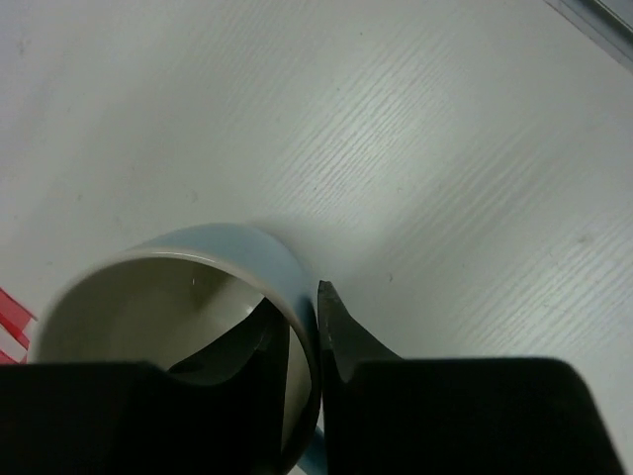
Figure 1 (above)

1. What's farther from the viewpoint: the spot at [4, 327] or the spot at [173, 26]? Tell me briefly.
I think the spot at [4, 327].
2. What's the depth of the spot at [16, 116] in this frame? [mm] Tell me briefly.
Its depth is about 231 mm.
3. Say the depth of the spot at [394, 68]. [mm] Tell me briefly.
Estimated at 190 mm.
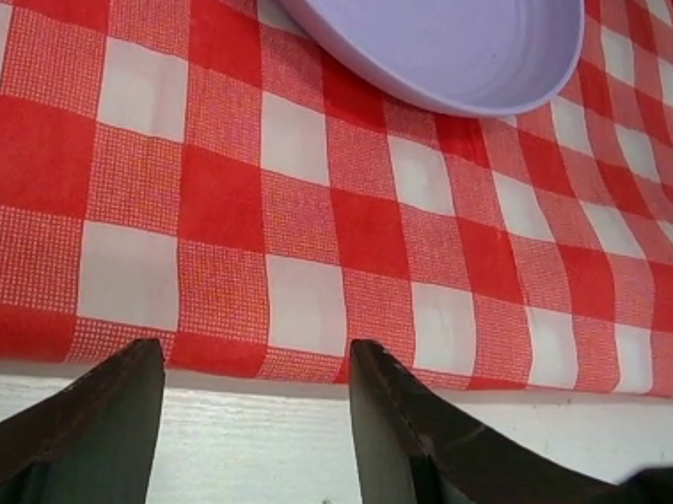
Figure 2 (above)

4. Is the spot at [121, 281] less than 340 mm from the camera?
yes
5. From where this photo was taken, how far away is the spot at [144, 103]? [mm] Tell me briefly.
It's 219 mm away.
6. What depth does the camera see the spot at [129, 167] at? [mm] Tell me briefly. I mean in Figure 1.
221 mm from the camera.
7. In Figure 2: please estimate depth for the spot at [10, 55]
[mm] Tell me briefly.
It's about 199 mm away.
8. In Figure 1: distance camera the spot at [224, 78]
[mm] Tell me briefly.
Looks like 206 mm.
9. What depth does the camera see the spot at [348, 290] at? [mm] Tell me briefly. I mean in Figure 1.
It's 206 mm away.
